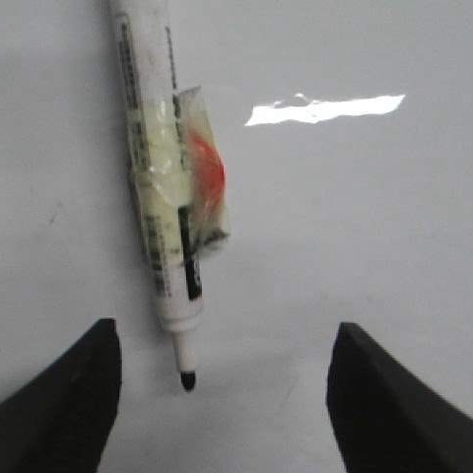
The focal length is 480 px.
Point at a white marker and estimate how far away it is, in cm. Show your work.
Pixel: (160, 165)
Edges: (137, 197), (193, 189)
Apparent size = sqrt((193 - 137)^2 + (197 - 189)^2) = 57 px
True size: about 1.6 cm
Distance = focal length * true size / apparent size = 480 * 1.6 / 57 = 13.5 cm
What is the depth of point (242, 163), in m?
0.159
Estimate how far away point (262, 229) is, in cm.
16.4
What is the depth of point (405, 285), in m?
0.171
